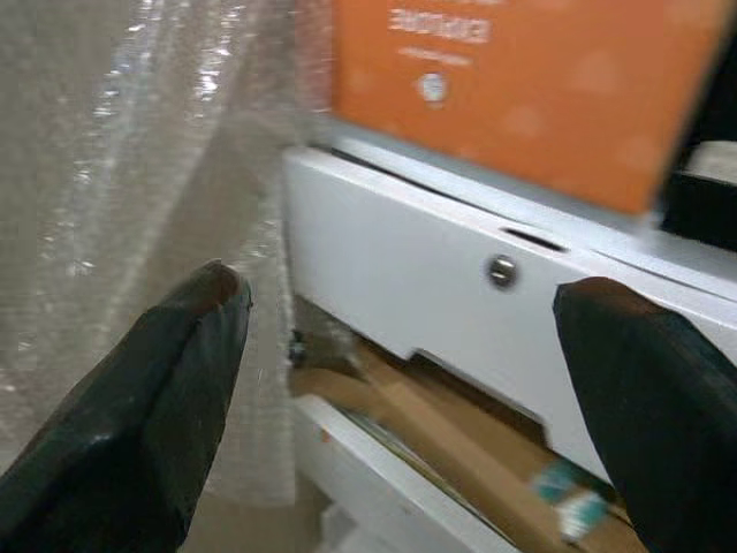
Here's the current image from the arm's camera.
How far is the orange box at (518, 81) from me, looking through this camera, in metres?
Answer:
The orange box at (518, 81) sits about 0.246 m away.
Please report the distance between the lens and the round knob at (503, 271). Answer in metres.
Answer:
Approximately 0.283 m.
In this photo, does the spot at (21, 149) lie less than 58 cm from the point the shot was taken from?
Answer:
yes
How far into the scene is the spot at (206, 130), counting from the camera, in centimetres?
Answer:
The depth is 28.3 cm.
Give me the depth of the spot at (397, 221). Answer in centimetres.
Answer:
31.9 cm or so.
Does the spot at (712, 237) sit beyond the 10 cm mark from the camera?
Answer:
yes
